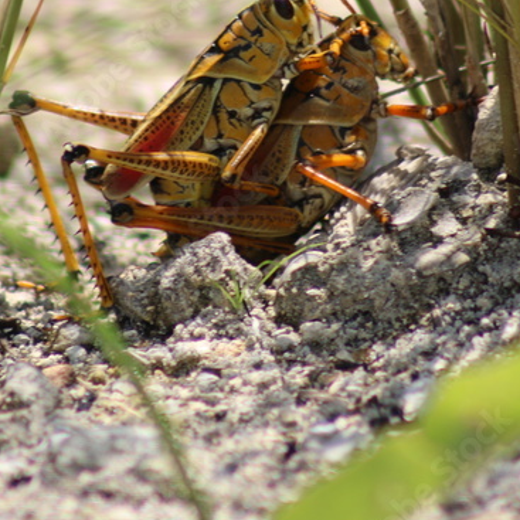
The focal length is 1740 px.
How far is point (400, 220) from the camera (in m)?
0.254
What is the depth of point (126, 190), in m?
0.305
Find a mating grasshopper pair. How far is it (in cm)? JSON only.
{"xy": [245, 132], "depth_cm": 30.8}
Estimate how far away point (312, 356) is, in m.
0.236
